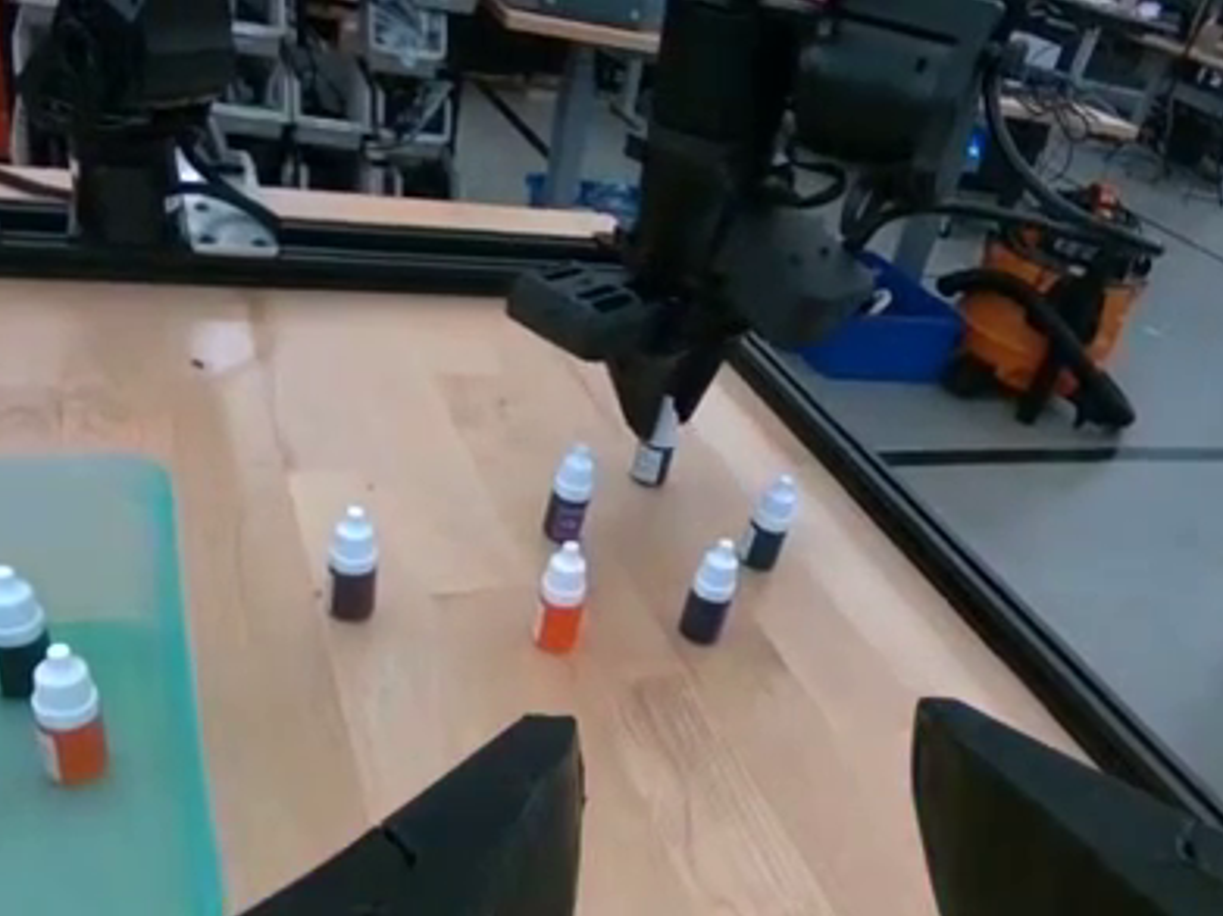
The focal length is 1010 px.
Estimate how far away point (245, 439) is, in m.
0.494
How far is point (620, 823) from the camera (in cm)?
35.3
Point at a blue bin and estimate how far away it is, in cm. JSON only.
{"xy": [893, 345], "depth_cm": 278.2}
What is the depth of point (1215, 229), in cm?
519.3
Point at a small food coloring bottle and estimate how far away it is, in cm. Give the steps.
Location: (561, 592)
Edges: (556, 652), (566, 543)
Size in the image = √((566 - 556)² + (652 - 543)²) = 109 px
True size ≈ 4.6 cm
Distance = focal length × true size / size in the image = 1010 × 4.6 / 109 = 42.6 cm
